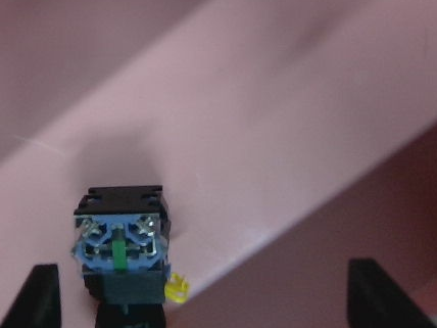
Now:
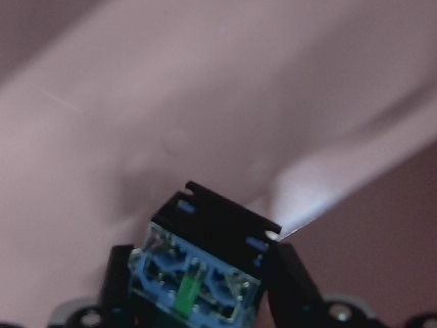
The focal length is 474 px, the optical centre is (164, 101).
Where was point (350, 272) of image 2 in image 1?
[290, 298]
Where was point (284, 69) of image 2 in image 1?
[230, 139]
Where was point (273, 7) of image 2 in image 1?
[220, 93]
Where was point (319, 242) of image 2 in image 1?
[264, 274]
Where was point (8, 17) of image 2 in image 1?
[19, 102]
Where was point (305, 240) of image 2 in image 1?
[253, 273]
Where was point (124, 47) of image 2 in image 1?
[109, 123]
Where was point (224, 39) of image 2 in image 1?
[185, 117]
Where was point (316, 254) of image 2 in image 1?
[262, 284]
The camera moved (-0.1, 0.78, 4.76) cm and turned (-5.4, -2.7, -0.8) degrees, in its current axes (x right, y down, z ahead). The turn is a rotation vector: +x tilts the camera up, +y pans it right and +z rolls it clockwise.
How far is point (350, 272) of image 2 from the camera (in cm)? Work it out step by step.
Match in image 1: (290, 298)
Lens distortion: small
Without the rotation = (290, 298) rotated by (5.4, 2.7, 0.8) degrees = (307, 251)
Disparity in x = 307 - 350 = -43 px
Pixels from centre = 307 - 164 = 143 px
Depth = (focal length * move right - pixels from centre * move ahead) / disparity = (474 * (-0.1) - 143 * 4.76) / (-43) = (-47.4 - 680.68) / (-43) = -728.08 / (-43) = 16.9 cm
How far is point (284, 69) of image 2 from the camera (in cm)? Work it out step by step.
Match in image 1: (230, 139)
Lens distortion: small
Without the rotation = (230, 139) rotated by (5.4, 2.7, 0.8) degrees = (252, 95)
Disparity in x = 252 - 284 = -32 px
Pixels from centre = 252 - 164 = 88 px
Depth = (focal length * move right - pixels from centre * move ahead) / disparity = (474 * (-0.1) - 88 * 4.76) / (-32) = (-47.4 - 418.88) / (-32) = -466.28 / (-32) = 14.6 cm
